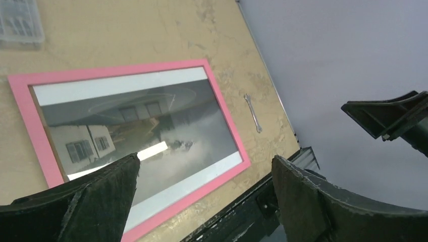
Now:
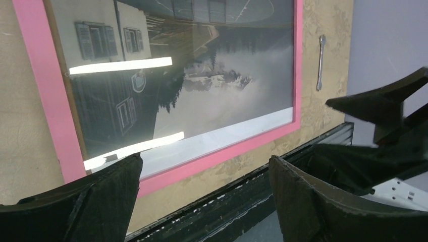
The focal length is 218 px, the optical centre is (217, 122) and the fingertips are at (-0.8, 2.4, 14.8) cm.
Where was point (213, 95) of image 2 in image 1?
[166, 160]
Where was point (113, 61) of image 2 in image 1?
[91, 158]
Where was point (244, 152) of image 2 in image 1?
[206, 194]
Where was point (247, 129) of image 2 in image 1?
[202, 177]
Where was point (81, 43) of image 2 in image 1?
[71, 154]
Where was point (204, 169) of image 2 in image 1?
[173, 215]
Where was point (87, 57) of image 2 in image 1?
[75, 161]
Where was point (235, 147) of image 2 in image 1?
[196, 193]
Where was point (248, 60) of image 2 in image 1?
[186, 130]
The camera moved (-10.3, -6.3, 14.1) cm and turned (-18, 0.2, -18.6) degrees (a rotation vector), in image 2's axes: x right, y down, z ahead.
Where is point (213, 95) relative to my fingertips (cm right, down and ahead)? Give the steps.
In image 1: (166, 160)
Lens distortion: small
With the camera's turn undone = (166, 160) rotated by (18, -0.2, 18.6) degrees = (166, 74)
Disparity in x = 166 - 213 = -47 px
Pixels from centre = 166 - 217 = -51 px
Depth = (focal length * move right - pixels from centre * move ahead) / disparity = (218 * (-10.3) - (-51) * 14.1) / (-47) = (-2245.4 - (-719.1)) / (-47) = -1526.3 / (-47) = 32.5 cm
Right of the camera = (x - centre x) * depth / focal length = (213 - 217) * 32.5 / 218 = -0.6 cm
Down from the camera = (y - centre y) * depth / focal length = (95 - 122) * 32.5 / 218 = -4.0 cm
Offset = (right, down, depth) - fingertips = (-0.6, -4.0, 32.5) - (-0.8, 2.4, 14.8) = (0.2, -6.4, 17.7) cm
Would closing now pinch that exact spot? no
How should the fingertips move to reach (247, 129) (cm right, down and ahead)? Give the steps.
In image 1: (202, 177)
Lens distortion: small
With the camera's turn undone = (202, 177) rotated by (18, -0.2, 18.6) degrees = (196, 101)
Disparity in x = 196 - 247 = -51 px
Pixels from centre = 196 - 217 = -21 px
Depth = (focal length * move right - pixels from centre * move ahead) / disparity = (218 * (-10.3) - (-21) * 14.1) / (-51) = (-2245.4 - (-296.1)) / (-51) = -1949.3 / (-51) = 38.2 cm
Right of the camera = (x - centre x) * depth / focal length = (247 - 217) * 38.2 / 218 = 5.3 cm
Down from the camera = (y - centre y) * depth / focal length = (129 - 122) * 38.2 / 218 = 1.2 cm
Offset = (right, down, depth) - fingertips = (5.3, 1.2, 38.2) - (-0.8, 2.4, 14.8) = (6.1, -1.2, 23.4) cm
Would closing now pinch that exact spot? no
